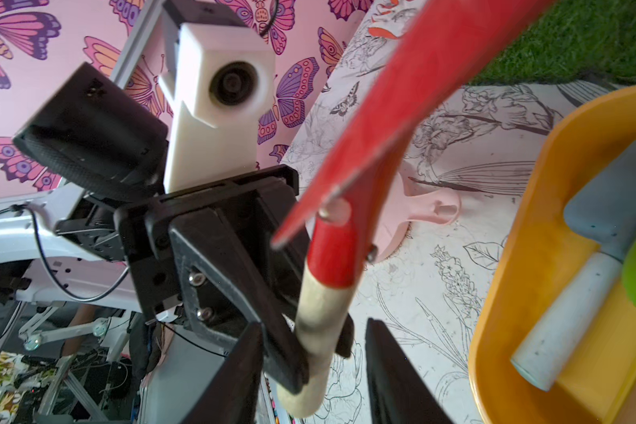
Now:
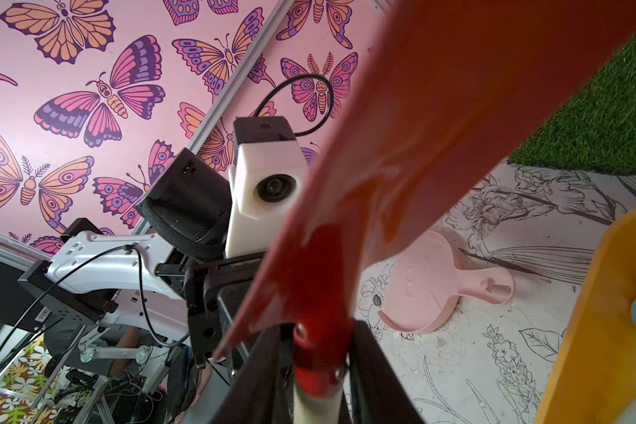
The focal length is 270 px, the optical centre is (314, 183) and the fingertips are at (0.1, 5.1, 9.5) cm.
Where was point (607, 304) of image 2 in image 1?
[544, 208]
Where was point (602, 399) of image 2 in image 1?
[535, 295]
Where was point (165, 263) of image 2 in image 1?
[67, 219]
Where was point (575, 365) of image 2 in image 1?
[515, 267]
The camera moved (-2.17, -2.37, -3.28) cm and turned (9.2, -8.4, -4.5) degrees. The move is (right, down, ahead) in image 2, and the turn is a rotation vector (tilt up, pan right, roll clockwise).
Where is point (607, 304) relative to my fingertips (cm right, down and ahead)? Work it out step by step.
In image 1: (544, 208)
Lens distortion: small
Corrected for the turn = (544, 208) rotated by (-9.2, 8.4, 4.5) degrees = (629, 284)
Parallax in x = 629 - 607 = 22 px
Pixels from centre = 629 - 314 = 315 px
Depth = (focal length · move right - pixels from centre · move ahead) / parallax = (270 · (-2.17) - 315 · (-3.28)) / 22 = (-585.9 - (-1033.2)) / 22 = 447.3 / 22 = 20.3 cm
Right of the camera ≈ 22.1 cm
Down from the camera ≈ 8.5 cm
Offset = (right, down, depth) - fingertips = (22.1, 8.5, 20.3) - (0.1, 5.1, 9.5) = (22.0, 3.4, 10.8) cm
Would closing now pinch that exact spot? no
